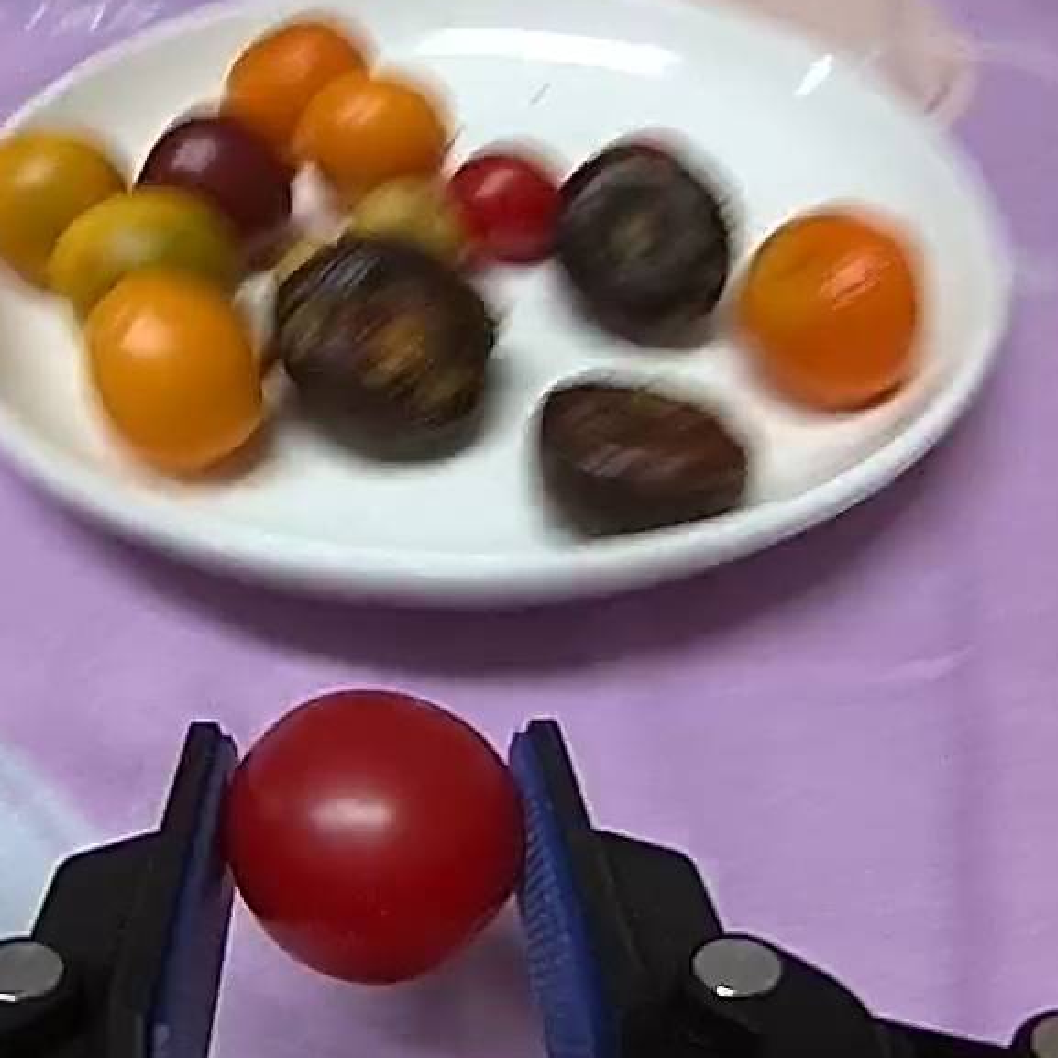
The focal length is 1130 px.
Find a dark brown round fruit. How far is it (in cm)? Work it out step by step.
Pixel: (646, 237)
Opposite edges: (558, 242), (730, 242)
Size in pixels = 730 - 558 = 172 px
True size ~ 3.7 cm
Distance = focal length * true size / size in pixels = 1130 * 3.7 / 172 = 24.3 cm
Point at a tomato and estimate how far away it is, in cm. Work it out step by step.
Pixel: (371, 816)
Opposite edges: (260, 737), (481, 928)
Size in pixels = sqrt((481 - 260)**2 + (928 - 737)**2) = 292 px
True size ~ 2.9 cm
Distance = focal length * true size / size in pixels = 1130 * 2.9 / 292 = 11.2 cm
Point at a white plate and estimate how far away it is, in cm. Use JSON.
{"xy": [563, 65], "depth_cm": 33.5}
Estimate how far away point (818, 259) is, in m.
0.215
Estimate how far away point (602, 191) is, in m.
0.235
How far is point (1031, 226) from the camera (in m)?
0.272
